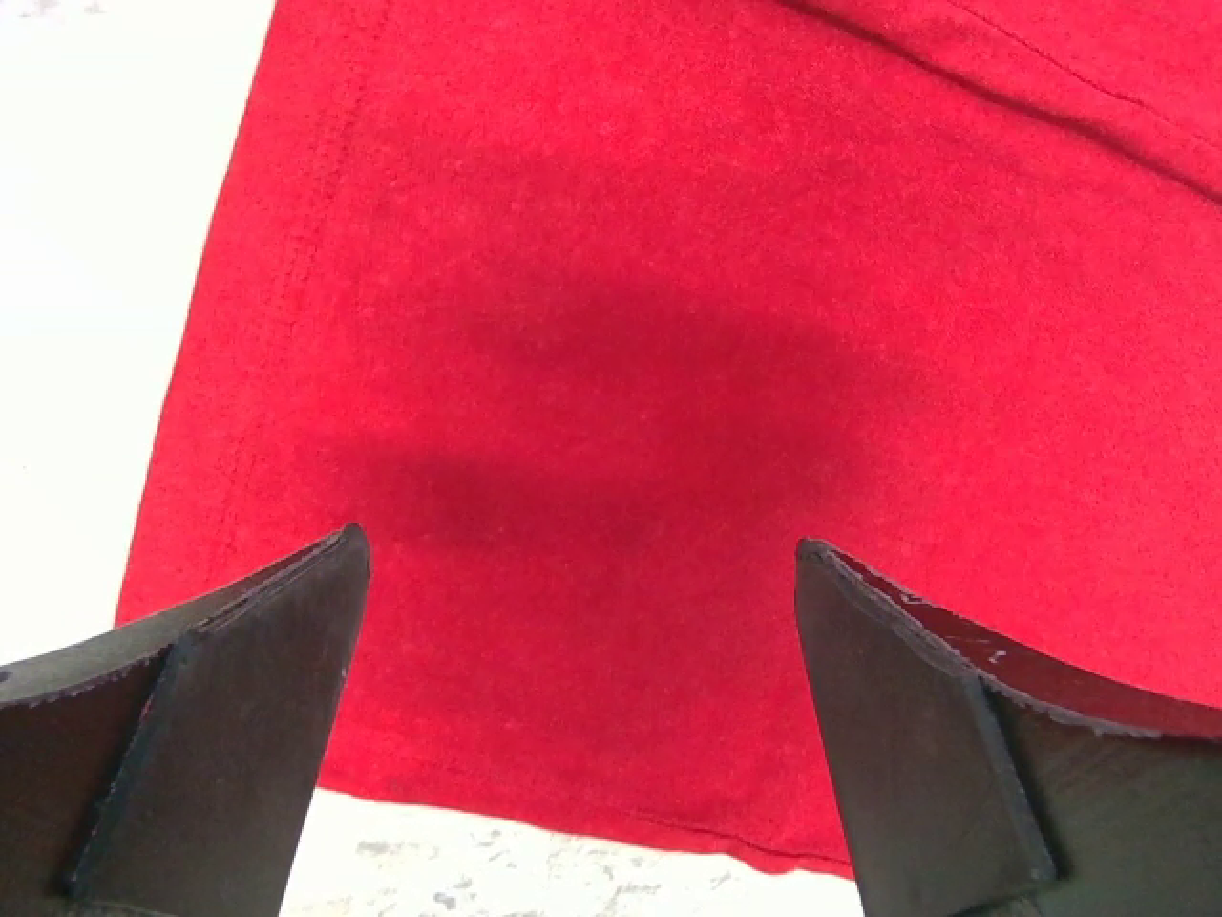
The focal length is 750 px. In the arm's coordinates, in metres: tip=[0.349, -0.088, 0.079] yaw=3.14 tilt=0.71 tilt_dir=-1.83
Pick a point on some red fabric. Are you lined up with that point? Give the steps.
Red fabric: pixel (604, 300)
Where the gripper would land if it went straight down: (540, 479)
Offset right in the picture ≈ 0.017 m
Offset up in the picture ≈ 0.050 m
Picture right, in the arm's axes = (cos(yaw), sin(yaw)) = (cos(3.14), sin(3.14)) = (-1.000, 0.002)
Picture up, in the arm's axes = (-sin(yaw), cos(yaw)) = (-0.002, -1.000)
Move = offset right · picture right + offset up · picture up = 0.017 · (-1.000, 0.002) + 0.050 · (-0.002, -1.000) = (-0.017, -0.050) m
Goal = tip + move = (0.349, -0.088) + (-0.017, -0.050) = (0.332, -0.138) m
Length of the move = √((-0.017)² + (-0.050)²) = 0.053 m
Lined up (within 0.02 m)? 0.053 ≥ 0.02, so no
